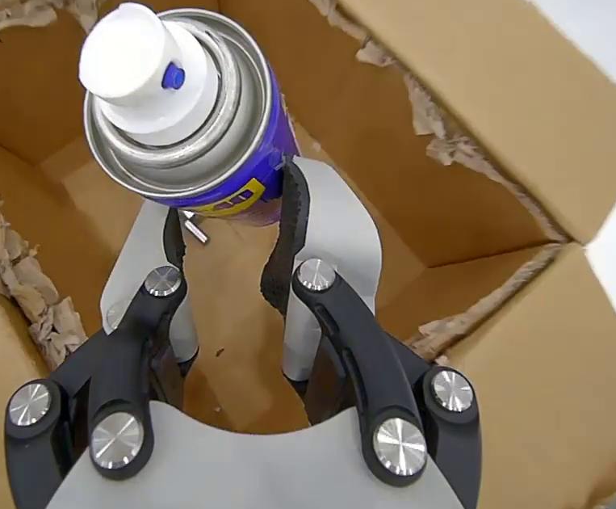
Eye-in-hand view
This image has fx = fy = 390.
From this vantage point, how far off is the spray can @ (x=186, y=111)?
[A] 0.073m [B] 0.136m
[A] 0.073m

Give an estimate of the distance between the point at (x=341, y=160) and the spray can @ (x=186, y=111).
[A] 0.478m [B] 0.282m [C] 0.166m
[B] 0.282m

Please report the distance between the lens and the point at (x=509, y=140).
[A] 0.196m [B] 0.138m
[A] 0.196m

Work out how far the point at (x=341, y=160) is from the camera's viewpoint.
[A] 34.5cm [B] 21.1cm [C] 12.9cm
[A] 34.5cm

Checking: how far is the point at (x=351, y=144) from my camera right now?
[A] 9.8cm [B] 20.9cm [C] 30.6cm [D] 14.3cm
[C] 30.6cm

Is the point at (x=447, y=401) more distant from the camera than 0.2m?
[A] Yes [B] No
[B] No

